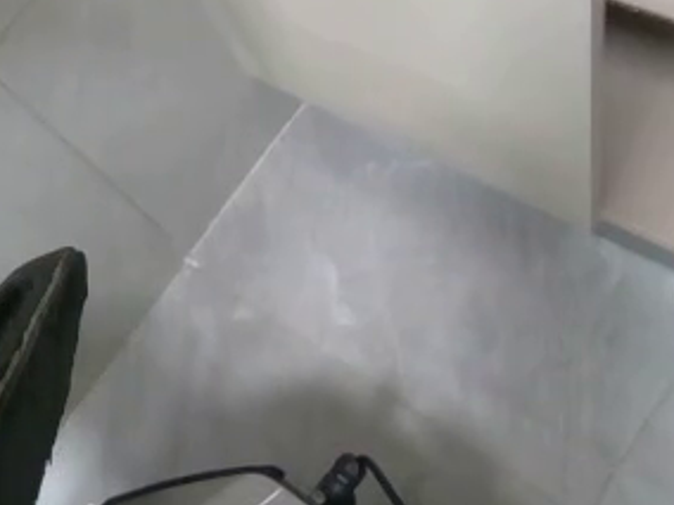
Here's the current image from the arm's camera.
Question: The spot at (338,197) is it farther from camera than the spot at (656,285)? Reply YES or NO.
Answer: YES.

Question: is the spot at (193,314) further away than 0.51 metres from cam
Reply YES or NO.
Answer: YES.

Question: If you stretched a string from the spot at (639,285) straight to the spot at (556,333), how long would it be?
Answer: Approx. 0.093 metres.

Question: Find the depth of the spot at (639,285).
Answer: Approx. 0.761 metres.

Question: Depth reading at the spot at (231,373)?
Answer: Approx. 0.859 metres.

